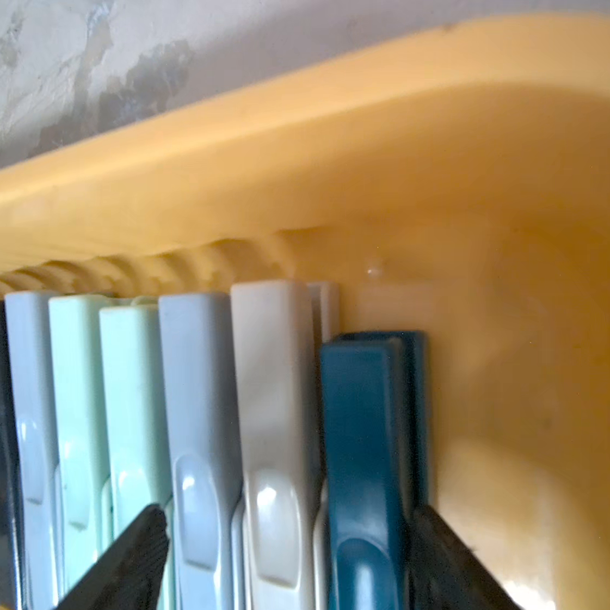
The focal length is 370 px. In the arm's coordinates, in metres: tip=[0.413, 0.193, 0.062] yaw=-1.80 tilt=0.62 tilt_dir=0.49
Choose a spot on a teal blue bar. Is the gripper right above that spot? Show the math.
Teal blue bar: pixel (365, 452)
Where the gripper would land: (291, 532)
Error right in the picture ≈ 0.019 m
Error up in the picture ≈ 0.022 m
Picture right, in the arm's axes = (cos(yaw), sin(yaw)) = (cos(-1.80), sin(-1.80)) = (-0.227, -0.974)
Picture up, in the arm's axes = (-sin(yaw), cos(yaw)) = (0.974, -0.227)
Move = error right × picture right + error up × picture up = 0.019 × (-0.227, -0.974) + 0.022 × (0.974, -0.227) = (0.017, -0.024) m
Target = tip + move = (0.413, 0.193) + (0.017, -0.024) = (0.430, 0.169) m
Distance to move = √(0.017² + (-0.024)²) = 0.029 m
Lined up (within 0.02 m)? 0.029 ≥ 0.02, so no
